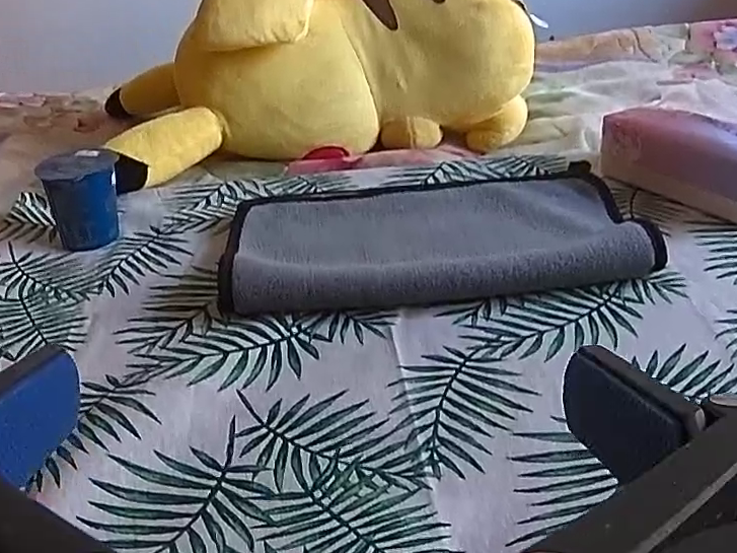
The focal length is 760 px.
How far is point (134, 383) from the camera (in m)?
0.404
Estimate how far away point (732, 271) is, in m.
0.466
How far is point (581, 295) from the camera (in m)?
0.460
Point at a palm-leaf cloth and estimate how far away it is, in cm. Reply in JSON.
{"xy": [320, 440], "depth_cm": 35.9}
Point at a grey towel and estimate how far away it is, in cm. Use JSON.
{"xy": [427, 247], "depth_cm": 51.9}
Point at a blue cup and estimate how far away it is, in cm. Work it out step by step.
Pixel: (82, 201)
Edges: (75, 151), (82, 251)
Apparent size = sqrt((82 - 75)**2 + (251 - 151)**2) = 100 px
True size ~ 7.9 cm
Distance = focal length * true size / apparent size = 760 * 7.9 / 100 = 60.0 cm
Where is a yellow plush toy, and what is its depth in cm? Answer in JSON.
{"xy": [361, 59], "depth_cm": 76.8}
